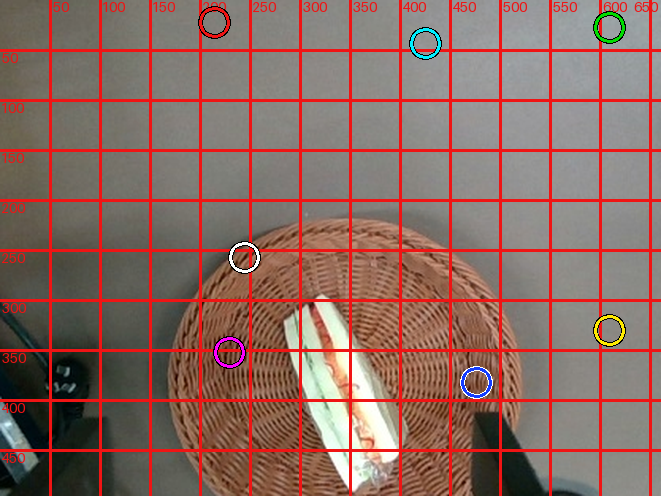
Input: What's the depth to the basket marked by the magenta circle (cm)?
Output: 56.0 cm
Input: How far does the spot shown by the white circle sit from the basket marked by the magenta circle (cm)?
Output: 10.6 cm
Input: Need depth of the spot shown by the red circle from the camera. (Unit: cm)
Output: 51.3 cm
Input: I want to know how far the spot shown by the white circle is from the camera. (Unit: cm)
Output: 50.0 cm
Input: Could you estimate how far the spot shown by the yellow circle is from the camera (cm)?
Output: 55.0 cm
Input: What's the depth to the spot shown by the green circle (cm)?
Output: 49.2 cm
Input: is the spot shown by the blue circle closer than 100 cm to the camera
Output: Yes
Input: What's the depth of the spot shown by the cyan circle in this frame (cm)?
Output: 50.5 cm
